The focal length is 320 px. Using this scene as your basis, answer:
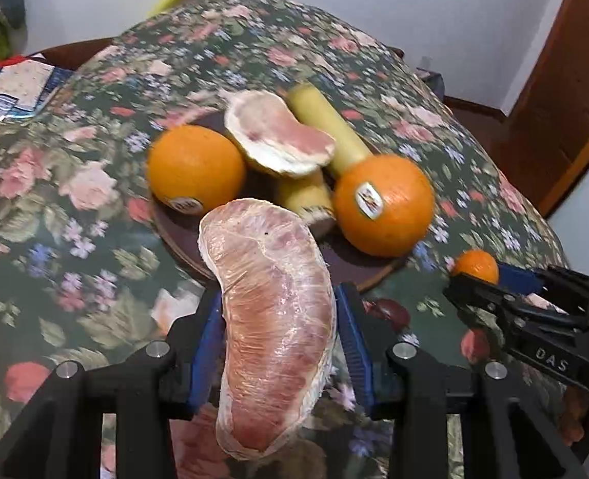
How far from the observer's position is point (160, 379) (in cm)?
7.0

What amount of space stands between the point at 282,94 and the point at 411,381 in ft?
1.119

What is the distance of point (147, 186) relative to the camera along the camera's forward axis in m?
0.208

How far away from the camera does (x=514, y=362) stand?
0.578ft

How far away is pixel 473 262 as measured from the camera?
19.8 cm

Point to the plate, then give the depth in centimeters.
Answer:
[180, 239], 17.9 centimeters

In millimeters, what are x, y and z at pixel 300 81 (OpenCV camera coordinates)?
(9, -200, 367)

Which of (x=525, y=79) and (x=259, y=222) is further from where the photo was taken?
(x=525, y=79)

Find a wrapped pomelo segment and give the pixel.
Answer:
(275, 326)

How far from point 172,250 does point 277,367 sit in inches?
4.73

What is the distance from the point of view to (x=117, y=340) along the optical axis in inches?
5.60

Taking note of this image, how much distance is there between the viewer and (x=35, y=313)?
0.128m

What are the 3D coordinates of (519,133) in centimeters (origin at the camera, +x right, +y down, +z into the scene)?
(158.0, -68.8, 169.8)

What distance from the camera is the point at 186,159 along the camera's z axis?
6.63 inches

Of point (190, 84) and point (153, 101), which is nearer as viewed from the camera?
point (153, 101)

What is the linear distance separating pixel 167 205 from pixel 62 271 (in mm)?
80

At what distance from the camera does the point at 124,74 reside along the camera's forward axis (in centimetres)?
35.7

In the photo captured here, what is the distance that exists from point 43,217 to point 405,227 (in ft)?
0.766

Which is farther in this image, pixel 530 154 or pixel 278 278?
pixel 530 154
